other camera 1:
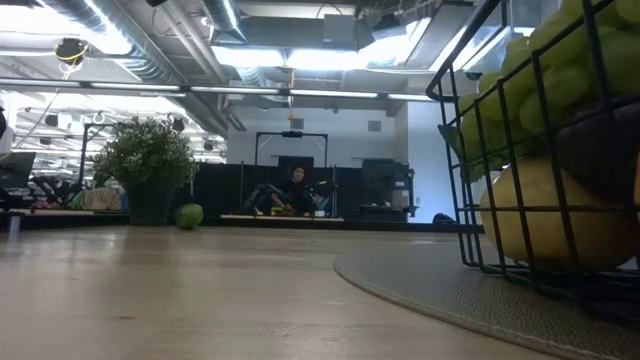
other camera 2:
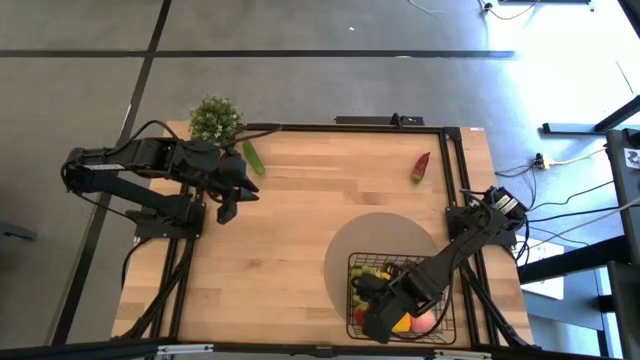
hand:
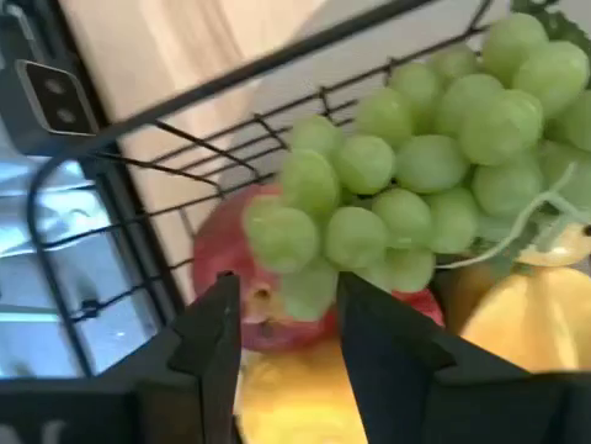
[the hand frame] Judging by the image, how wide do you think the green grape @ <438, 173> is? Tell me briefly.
Somewhere near 0.020 m.

